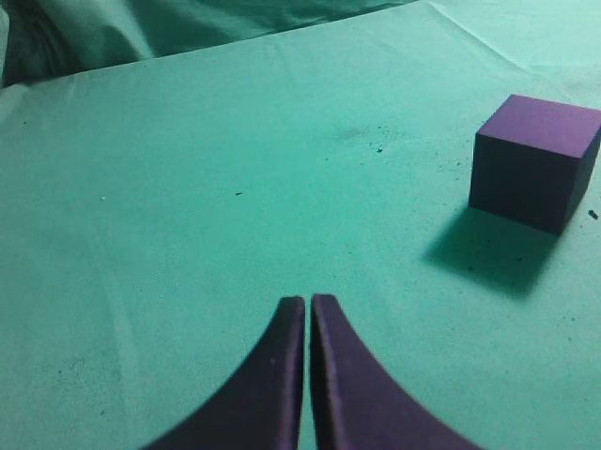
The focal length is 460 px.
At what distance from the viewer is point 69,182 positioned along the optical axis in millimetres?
453

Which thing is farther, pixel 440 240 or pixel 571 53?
pixel 571 53

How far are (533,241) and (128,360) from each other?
266 millimetres

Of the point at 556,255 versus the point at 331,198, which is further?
the point at 331,198

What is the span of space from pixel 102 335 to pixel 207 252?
0.289ft

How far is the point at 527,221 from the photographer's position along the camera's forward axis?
31.0 centimetres

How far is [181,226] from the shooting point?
0.376 metres

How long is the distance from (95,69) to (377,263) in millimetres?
557

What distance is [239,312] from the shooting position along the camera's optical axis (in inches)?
11.70

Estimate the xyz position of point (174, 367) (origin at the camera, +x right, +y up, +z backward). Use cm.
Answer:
(-7.5, -9.4, -27.4)

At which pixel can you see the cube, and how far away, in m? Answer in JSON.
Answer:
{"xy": [535, 172], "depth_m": 0.286}

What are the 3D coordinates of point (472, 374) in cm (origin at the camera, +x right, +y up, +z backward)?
(8.9, -8.5, -24.0)

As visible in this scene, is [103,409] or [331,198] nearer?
[103,409]

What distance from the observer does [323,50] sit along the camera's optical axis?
59.8cm

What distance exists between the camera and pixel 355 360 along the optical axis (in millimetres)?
85

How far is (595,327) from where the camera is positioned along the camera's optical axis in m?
0.249

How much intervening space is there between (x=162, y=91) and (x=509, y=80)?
400 mm

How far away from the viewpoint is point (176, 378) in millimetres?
269
